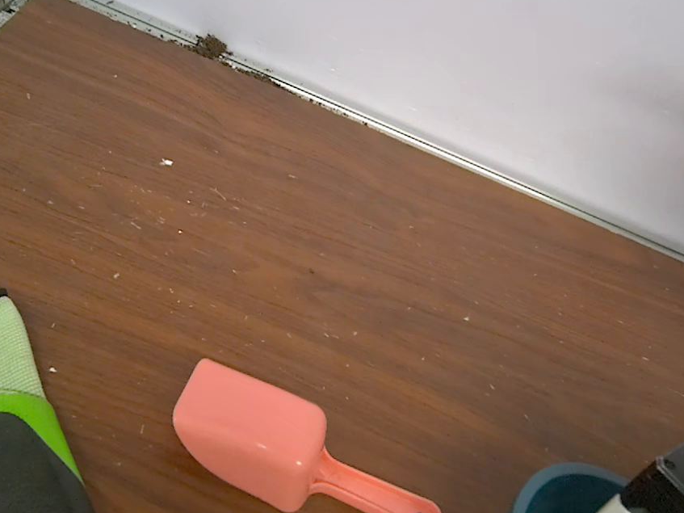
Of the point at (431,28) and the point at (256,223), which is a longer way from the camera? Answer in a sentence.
I'd go with the point at (431,28).
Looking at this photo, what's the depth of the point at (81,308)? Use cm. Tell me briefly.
Maybe 30.1 cm.
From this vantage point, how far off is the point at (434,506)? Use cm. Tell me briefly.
28.7 cm or so.
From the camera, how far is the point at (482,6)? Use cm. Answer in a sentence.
It's about 49.6 cm away.
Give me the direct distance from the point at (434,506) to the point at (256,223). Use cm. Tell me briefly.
About 21.5 cm, straight-line.
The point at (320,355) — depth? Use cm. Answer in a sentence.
The point at (320,355) sits about 34.0 cm away.
